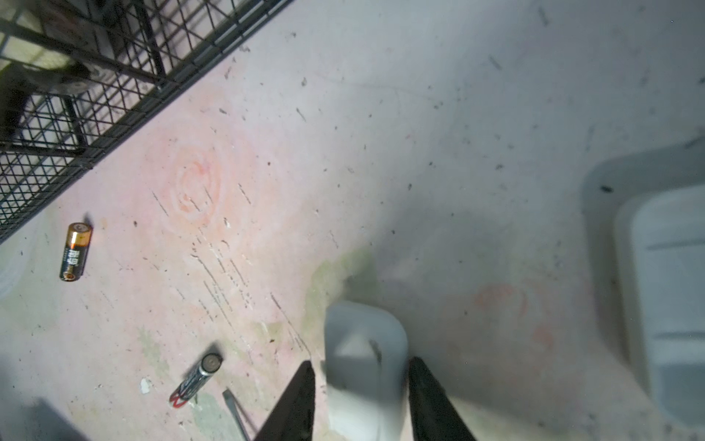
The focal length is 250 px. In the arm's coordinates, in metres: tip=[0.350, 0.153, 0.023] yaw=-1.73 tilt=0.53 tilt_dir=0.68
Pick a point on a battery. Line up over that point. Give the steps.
Battery: pixel (79, 230)
Spot straight below the gripper: (366, 356)
Gap right in the image ≈ -0.195 m
Gap up in the image ≈ 0.043 m
Image right, in the arm's axes = (cos(yaw), sin(yaw)) = (cos(-1.73), sin(-1.73)) = (-0.159, -0.987)
Image up, in the arm's axes = (-sin(yaw), cos(yaw)) = (0.987, -0.159)
Move = gap right · image right + gap up · image up = -0.195 · (-0.159, -0.987) + 0.043 · (0.987, -0.159) = (0.073, 0.186) m
New position = tip + move = (0.350, 0.153) + (0.073, 0.186) = (0.423, 0.339) m
Distance to move = √(0.073² + 0.186²) = 0.200 m
Lined up already (within 0.02 m)? 0.200 ≥ 0.02, so no
